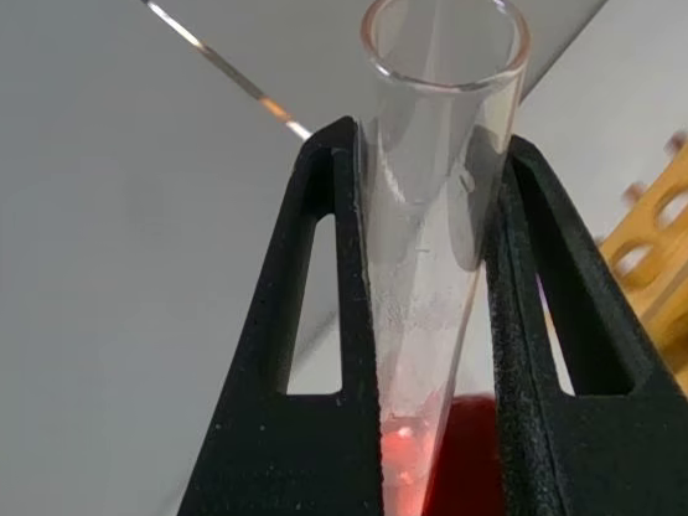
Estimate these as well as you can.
What's the depth to pixel (9, 377)? Roughly is fine. Roughly 468 mm.
Looking at this photo, would you say pixel (44, 261) is nearer to the camera than pixel (547, 443)? (yes/no) No.
In terms of distance to the camera, which is greater: pixel (621, 491) or pixel (143, 295)? pixel (143, 295)
